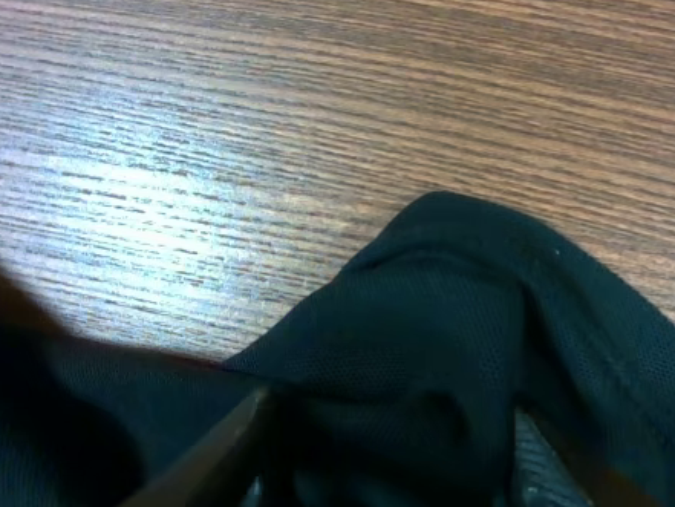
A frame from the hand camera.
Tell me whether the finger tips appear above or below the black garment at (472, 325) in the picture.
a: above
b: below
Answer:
b
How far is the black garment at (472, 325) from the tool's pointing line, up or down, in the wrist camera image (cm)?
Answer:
1 centimetre up
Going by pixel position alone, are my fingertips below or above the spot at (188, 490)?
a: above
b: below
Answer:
a
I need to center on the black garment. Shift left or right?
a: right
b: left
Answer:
a
